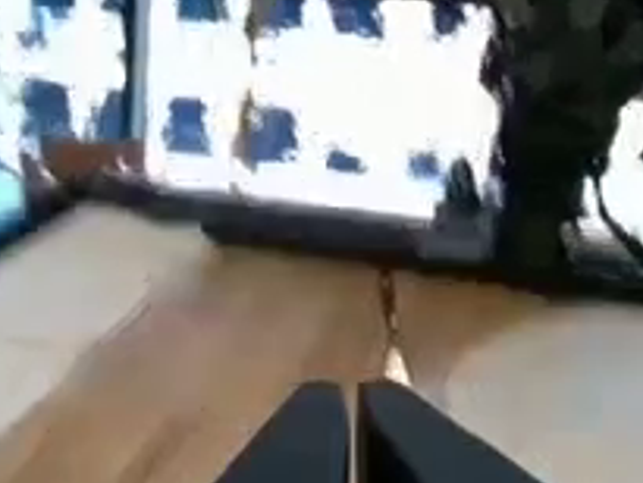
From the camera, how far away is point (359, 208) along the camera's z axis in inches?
34.13

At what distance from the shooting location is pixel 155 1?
132.62 inches

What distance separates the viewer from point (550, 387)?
1.957 feet

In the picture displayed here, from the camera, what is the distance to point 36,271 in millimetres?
691

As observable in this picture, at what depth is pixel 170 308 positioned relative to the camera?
25.76 inches

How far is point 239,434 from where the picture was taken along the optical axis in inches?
20.01

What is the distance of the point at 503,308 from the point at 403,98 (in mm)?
2568

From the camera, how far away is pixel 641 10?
609 millimetres

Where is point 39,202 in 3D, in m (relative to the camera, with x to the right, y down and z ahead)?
(-0.227, -0.031, 0.802)

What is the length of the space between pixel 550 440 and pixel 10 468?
0.897ft

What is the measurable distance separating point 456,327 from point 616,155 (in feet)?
0.619

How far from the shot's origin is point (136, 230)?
2.621 ft

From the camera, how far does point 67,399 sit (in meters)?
0.524

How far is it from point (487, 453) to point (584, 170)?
699 millimetres

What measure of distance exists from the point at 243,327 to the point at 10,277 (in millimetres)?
170

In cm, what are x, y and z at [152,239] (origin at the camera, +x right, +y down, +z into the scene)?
(-13.2, -0.1, 77.8)

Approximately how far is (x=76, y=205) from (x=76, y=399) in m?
0.341

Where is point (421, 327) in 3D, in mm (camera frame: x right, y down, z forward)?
(64, 57, 671)
